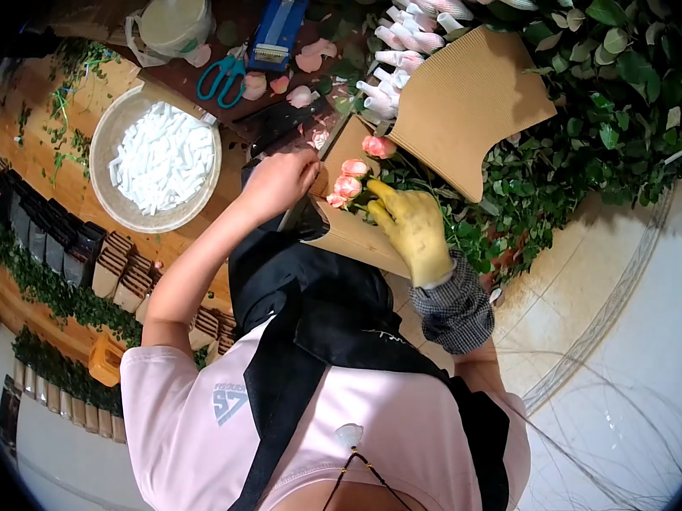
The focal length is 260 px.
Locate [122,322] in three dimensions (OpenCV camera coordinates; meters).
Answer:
(-1.353, 0.410, 1.154)

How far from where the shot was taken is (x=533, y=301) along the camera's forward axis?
0.88 m

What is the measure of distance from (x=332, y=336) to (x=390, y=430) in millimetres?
99

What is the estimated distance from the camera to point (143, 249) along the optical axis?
118.4 cm

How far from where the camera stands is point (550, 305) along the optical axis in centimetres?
82.0

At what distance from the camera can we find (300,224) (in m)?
0.51

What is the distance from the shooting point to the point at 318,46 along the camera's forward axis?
328mm

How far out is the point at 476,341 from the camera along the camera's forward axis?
34.8cm

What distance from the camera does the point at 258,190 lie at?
314 millimetres

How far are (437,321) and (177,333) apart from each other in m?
0.38

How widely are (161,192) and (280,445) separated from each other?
1067 mm

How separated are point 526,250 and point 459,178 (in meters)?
0.73

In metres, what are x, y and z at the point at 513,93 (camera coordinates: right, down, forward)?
(0.258, -0.248, 0.276)

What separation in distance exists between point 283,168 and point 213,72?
0.735 feet

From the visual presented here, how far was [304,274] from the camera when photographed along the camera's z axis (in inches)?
15.39

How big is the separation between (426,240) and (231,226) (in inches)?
9.91

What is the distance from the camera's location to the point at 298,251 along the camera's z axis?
42.2 centimetres

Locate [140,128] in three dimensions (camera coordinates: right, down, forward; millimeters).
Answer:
(-793, -490, 711)
